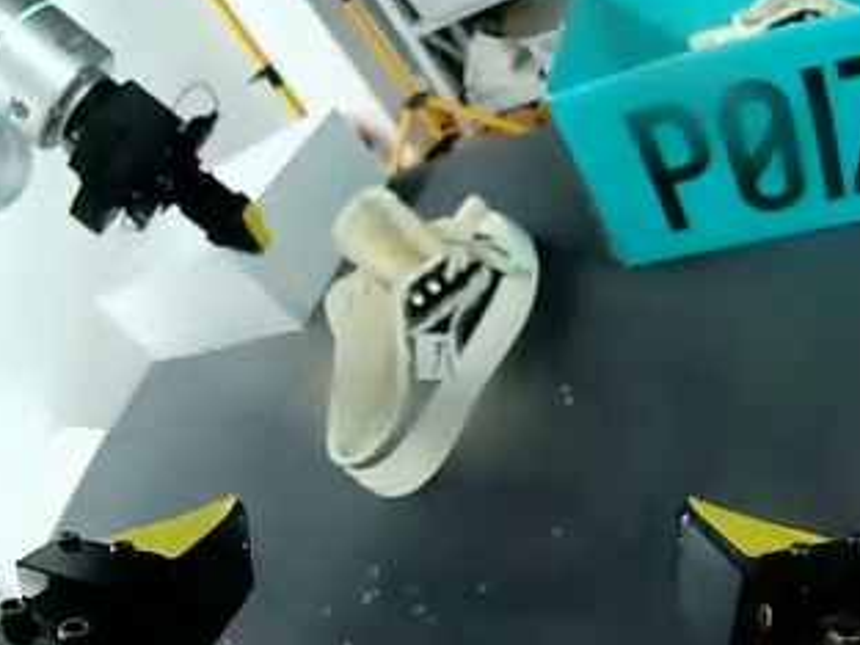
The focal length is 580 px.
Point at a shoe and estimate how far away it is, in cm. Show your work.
Pixel: (423, 332)
Edges: (401, 497), (441, 218)
Size in pixels = √((441 − 401)² + (497 − 218)²) = 282 px
Real size ≈ 21.1 cm
Distance = focal length × real size / size in pixels = 580 × 21.1 / 282 = 43.4 cm
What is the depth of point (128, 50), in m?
1.663
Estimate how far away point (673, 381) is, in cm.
35.0
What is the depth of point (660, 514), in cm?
29.4
